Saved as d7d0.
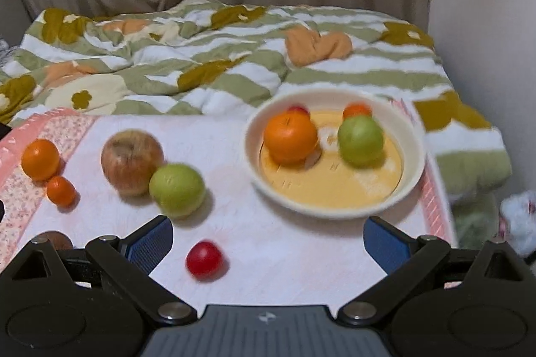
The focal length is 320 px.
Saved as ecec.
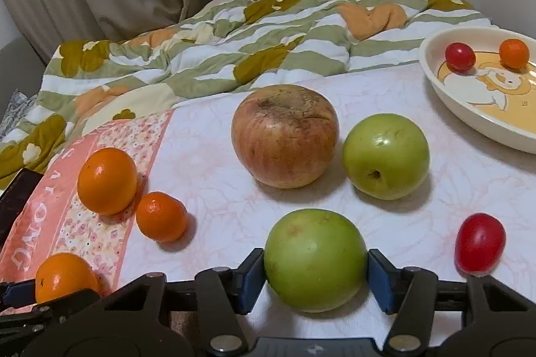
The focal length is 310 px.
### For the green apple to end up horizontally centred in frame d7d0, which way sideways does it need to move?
left

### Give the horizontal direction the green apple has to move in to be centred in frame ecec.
left

